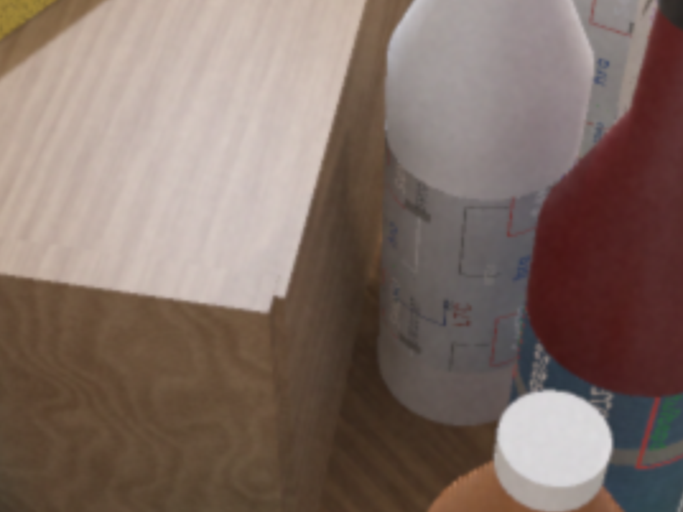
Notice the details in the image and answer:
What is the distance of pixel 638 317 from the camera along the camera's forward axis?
0.433 meters

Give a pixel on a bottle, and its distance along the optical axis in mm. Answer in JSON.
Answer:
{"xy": [480, 108], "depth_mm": 488}

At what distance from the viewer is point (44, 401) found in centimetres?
49.4

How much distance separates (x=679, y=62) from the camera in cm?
38.5

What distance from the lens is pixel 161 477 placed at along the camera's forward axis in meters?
0.519

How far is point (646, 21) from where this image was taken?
609 millimetres

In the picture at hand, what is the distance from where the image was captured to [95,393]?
484 millimetres

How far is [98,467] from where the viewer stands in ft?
1.714

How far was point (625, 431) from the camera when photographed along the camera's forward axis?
477 mm
